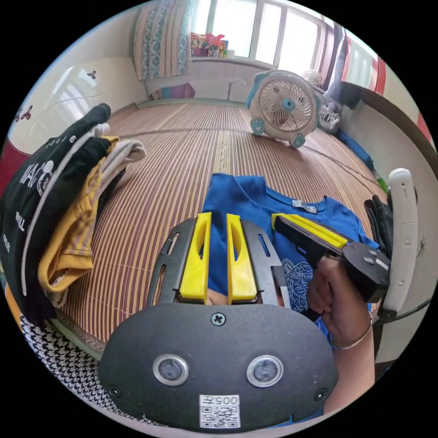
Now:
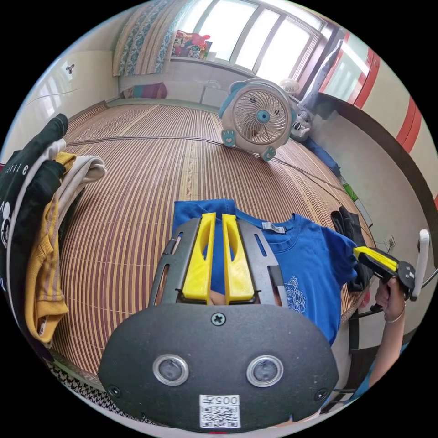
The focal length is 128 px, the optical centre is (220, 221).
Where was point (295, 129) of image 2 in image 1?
[325, 120]
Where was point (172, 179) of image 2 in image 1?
[206, 161]
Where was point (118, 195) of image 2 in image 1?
[157, 174]
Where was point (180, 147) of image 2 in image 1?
[212, 137]
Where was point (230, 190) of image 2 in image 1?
[261, 172]
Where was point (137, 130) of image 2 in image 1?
[171, 125]
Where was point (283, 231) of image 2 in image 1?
[314, 210]
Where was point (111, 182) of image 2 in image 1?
[149, 165]
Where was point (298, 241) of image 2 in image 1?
[330, 223]
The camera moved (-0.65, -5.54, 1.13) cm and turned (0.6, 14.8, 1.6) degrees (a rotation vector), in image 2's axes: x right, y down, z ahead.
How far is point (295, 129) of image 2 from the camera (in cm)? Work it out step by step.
Match in image 1: (325, 120)
Lens distortion: too large to triangulate
Depth by eye ≈ 116.9 cm
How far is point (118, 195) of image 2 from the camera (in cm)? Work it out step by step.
Match in image 1: (157, 174)
Lens distortion: too large to triangulate
Depth by eye ≈ 24.0 cm
